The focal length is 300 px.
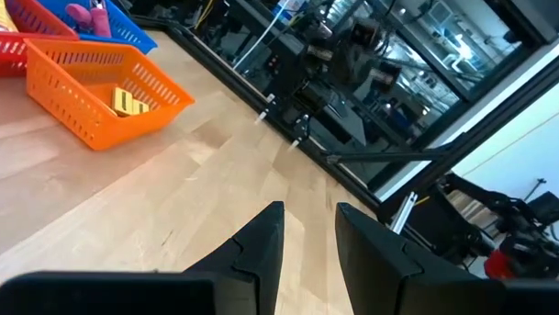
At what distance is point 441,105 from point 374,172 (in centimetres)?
114.1

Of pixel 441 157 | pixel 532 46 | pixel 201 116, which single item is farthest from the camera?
pixel 532 46

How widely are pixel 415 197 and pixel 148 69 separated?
2.225 ft

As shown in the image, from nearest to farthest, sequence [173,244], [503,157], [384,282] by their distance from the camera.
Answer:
[384,282] < [173,244] < [503,157]

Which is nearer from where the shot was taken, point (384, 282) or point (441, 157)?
point (384, 282)

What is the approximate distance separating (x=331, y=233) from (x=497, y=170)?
3.179 metres

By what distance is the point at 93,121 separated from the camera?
28.7 centimetres

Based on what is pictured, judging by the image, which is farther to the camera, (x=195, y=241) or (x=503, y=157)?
(x=503, y=157)

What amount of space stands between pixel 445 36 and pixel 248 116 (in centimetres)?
363.6

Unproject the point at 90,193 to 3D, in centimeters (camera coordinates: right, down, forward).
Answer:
(-17.1, 3.2, 26.7)

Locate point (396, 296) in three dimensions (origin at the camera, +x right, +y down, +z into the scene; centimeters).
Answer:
(2.4, 2.9, 6.1)

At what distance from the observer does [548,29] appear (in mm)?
2951

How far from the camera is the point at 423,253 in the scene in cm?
6.7

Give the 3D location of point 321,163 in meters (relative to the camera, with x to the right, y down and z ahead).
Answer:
(0.111, 0.015, 0.784)

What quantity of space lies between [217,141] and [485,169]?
10.787ft

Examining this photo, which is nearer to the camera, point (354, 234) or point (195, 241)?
point (354, 234)

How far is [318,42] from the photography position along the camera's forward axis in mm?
572

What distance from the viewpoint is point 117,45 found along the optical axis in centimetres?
37.6

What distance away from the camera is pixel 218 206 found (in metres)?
0.378

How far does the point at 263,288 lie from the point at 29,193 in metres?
0.254

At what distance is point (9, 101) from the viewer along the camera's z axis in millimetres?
280

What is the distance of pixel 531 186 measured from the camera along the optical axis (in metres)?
2.883

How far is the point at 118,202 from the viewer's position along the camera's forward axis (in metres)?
0.281
